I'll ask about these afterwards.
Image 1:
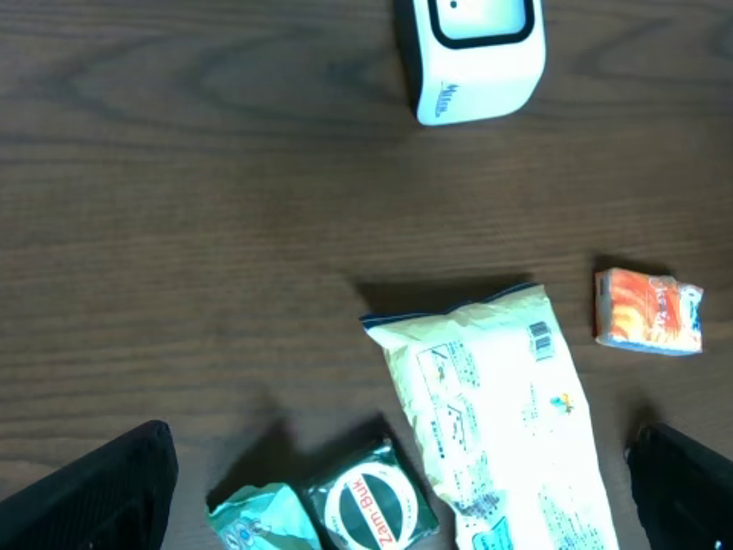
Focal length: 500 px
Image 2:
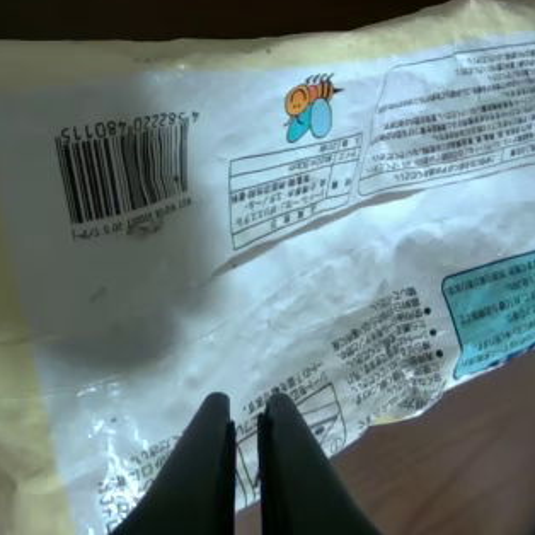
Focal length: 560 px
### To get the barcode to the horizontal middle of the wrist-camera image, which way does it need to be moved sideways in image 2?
right

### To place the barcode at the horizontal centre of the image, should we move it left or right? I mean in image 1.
left

